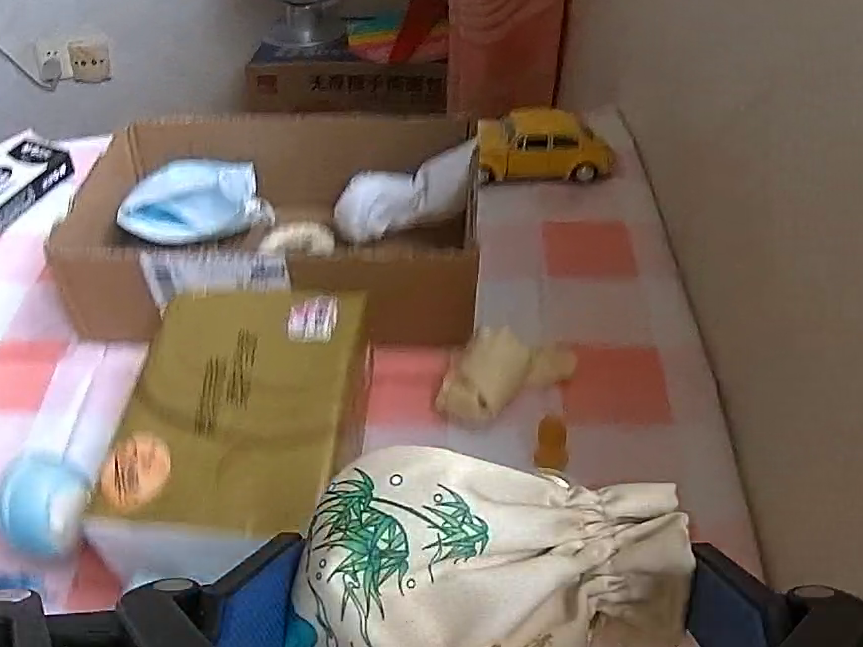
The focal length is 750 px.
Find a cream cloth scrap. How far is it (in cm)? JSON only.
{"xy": [498, 374], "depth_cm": 34.4}
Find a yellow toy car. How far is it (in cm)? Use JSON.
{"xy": [543, 150], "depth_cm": 49.4}
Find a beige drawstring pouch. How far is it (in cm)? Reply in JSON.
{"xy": [483, 594], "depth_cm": 11.8}
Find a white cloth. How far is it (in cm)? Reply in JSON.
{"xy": [394, 195], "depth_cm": 41.3}
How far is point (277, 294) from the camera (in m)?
0.327
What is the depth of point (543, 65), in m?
0.912
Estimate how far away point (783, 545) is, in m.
0.300
